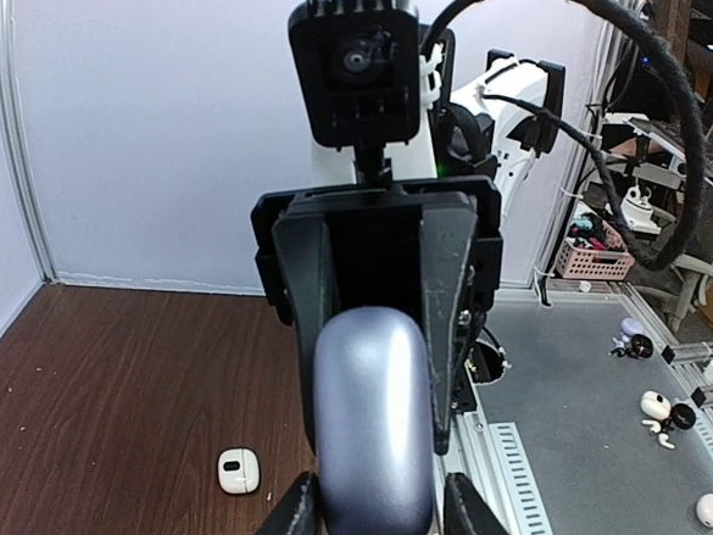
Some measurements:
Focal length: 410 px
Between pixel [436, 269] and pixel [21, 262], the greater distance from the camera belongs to pixel [21, 262].
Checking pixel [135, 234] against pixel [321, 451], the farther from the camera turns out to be pixel [135, 234].
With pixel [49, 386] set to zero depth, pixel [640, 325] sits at 20.3 centimetres.
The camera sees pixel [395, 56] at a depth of 10.3 centimetres.
